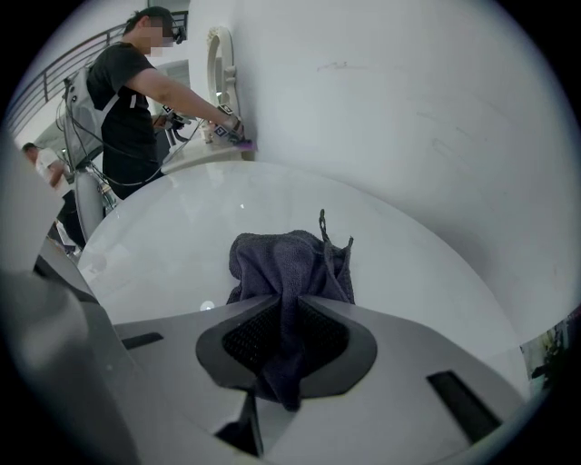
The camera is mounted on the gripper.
Could you estimate how far pixel (334, 135) is from the camera?
=> 29.1 centimetres
Compare the depth of pixel (175, 198) and pixel (312, 235). Which is farther?
=> pixel (175, 198)
What margin of depth does pixel (326, 229) have over pixel (345, 269)?
=> 6.6 centimetres
